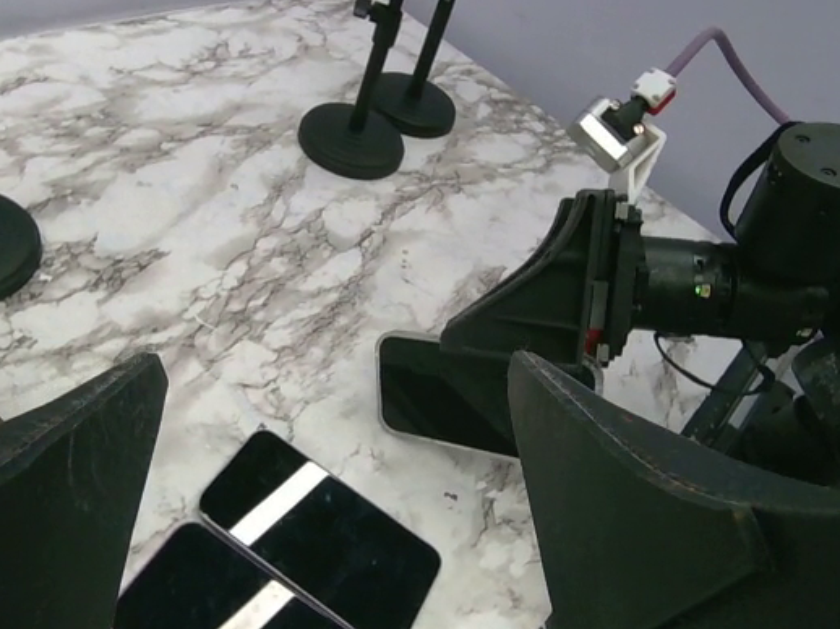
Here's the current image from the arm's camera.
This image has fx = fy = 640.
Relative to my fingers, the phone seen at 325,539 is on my left.
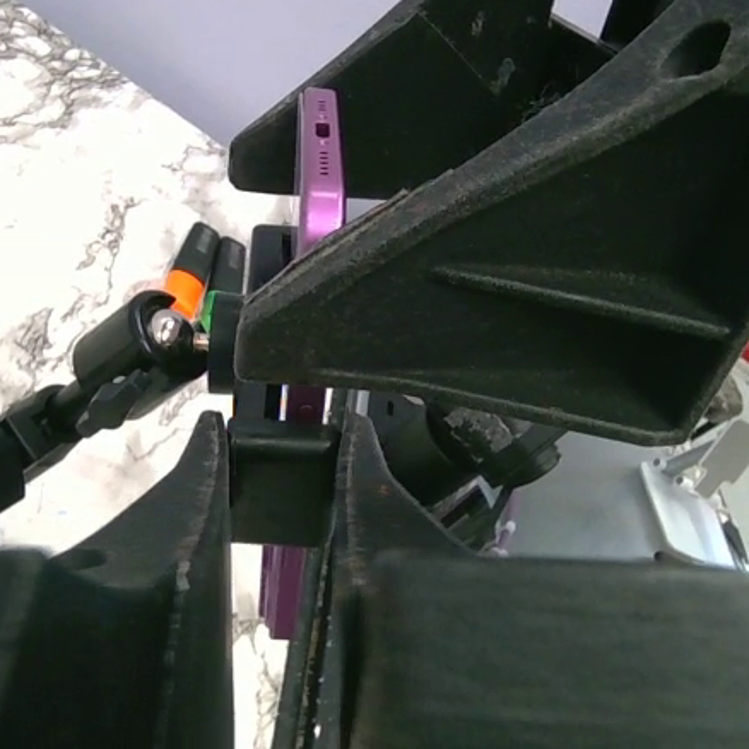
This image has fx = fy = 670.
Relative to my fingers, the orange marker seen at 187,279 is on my left.
